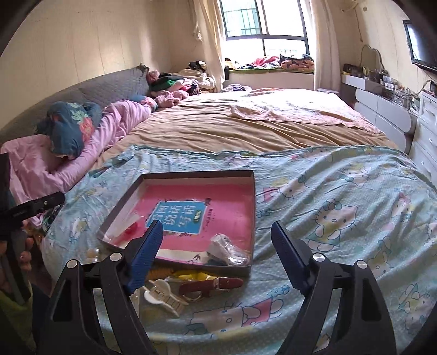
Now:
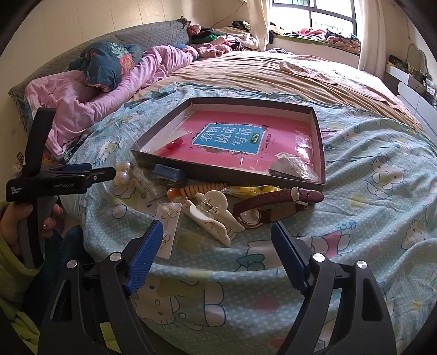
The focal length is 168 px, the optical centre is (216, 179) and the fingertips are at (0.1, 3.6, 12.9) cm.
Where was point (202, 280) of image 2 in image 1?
[162, 341]
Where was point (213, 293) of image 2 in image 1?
[173, 348]
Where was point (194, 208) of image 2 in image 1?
[147, 294]
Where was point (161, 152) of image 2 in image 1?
[121, 238]
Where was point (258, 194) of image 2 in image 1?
[191, 282]
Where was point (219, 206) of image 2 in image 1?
[165, 292]
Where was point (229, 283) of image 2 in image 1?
[179, 343]
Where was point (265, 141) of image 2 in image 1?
[206, 218]
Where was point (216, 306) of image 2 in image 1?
out of view
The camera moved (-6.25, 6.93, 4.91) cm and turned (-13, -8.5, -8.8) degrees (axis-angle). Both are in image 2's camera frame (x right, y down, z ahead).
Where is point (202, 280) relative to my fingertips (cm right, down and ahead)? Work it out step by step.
Match in image 1: (162, 341)
Lens distortion: too large to triangulate
Depth by eye ≈ 13.4 cm
Right of the camera ≈ -1.3 cm
Down from the camera ≈ 9.3 cm
Offset = (right, down, depth) − fingertips = (-1.3, 9.3, 13.4) − (0.1, 3.6, 12.9) = (-1.4, 5.7, 0.5) cm
If I closed now, would that point be between the fingertips? no
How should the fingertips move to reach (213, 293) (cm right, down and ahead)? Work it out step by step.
Match in image 1: (173, 348)
Lens distortion: too large to triangulate
Depth by eye ≈ 13.5 cm
Right of the camera ≈ -0.3 cm
Down from the camera ≈ 10.9 cm
Offset = (right, down, depth) − fingertips = (-0.3, 10.9, 13.5) − (0.1, 3.6, 12.9) = (-0.4, 7.3, 0.6) cm
If I closed now, would that point be between the fingertips? no
